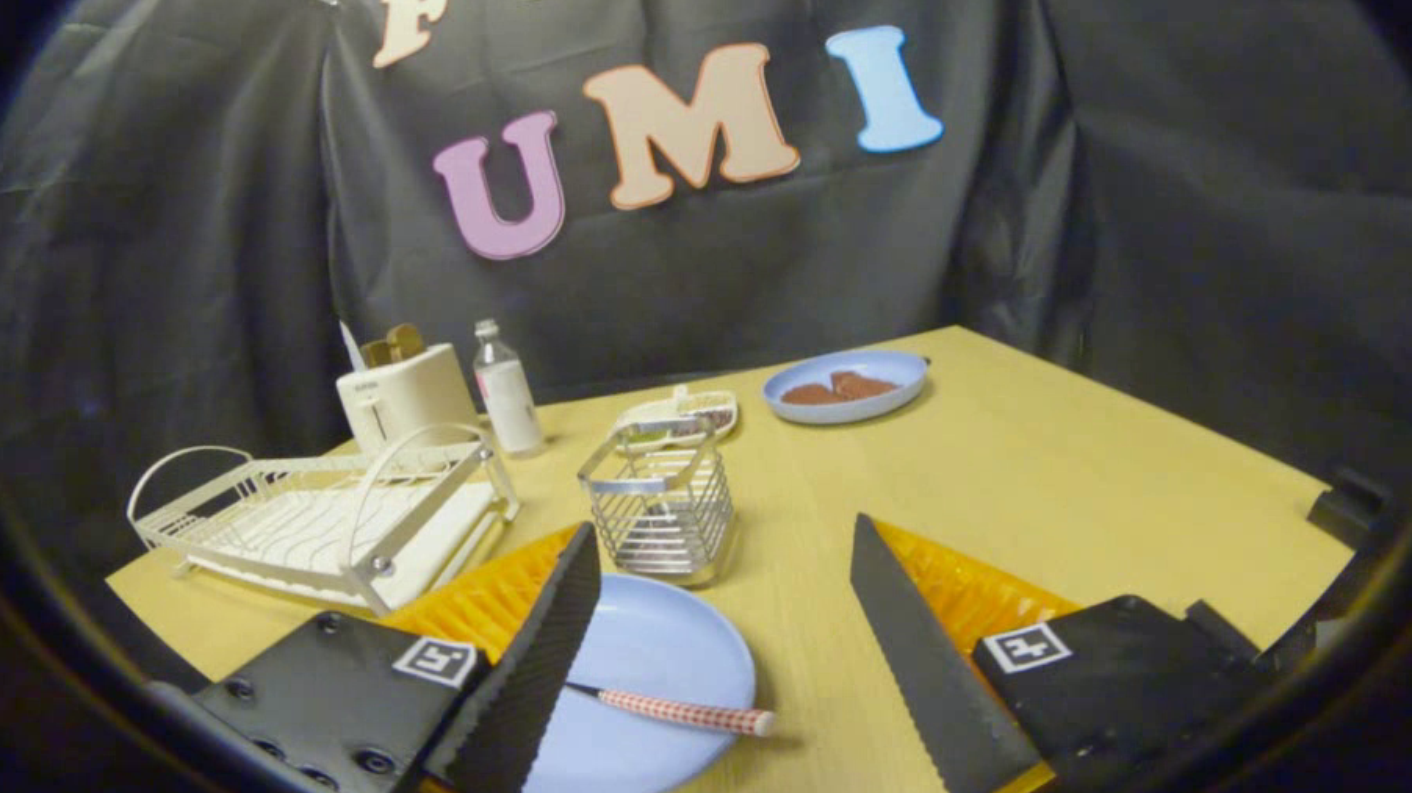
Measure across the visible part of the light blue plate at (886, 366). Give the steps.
Real size ≈ 19.5 cm
Opposite edges: (765, 400), (926, 374)
Apparent size = √((926 - 765)² + (400 - 374)²) = 163 px
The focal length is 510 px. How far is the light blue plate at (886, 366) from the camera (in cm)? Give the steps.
Depth = focal length · real size / apparent size = 510 · 19.5 / 163 = 61.0 cm
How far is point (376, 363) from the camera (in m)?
0.591
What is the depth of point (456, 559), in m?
0.309
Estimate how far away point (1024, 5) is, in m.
0.699
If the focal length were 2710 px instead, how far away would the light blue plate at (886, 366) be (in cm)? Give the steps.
Depth = focal length · real size / apparent size = 2710 · 19.5 / 163 = 324.2 cm
